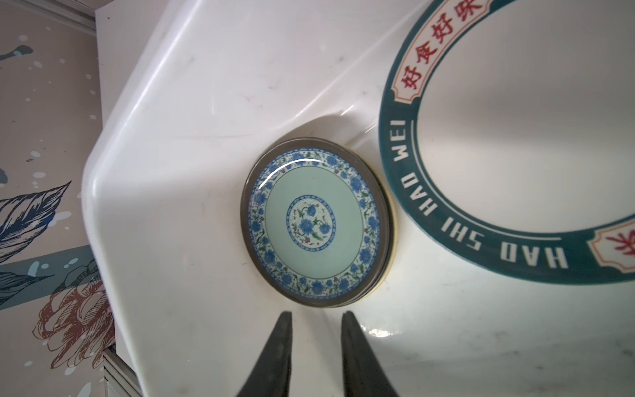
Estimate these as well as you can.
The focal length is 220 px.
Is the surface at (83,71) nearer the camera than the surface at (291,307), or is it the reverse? The surface at (291,307).
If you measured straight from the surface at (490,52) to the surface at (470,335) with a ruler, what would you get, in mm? About 194 millimeters.
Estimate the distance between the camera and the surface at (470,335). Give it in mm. About 180 millimeters.
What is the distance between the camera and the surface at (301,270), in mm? About 231 millimeters.
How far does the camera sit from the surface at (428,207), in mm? About 160 millimeters.
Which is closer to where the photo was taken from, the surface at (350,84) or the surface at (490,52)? The surface at (490,52).
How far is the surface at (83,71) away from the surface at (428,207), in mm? About 706 millimeters.
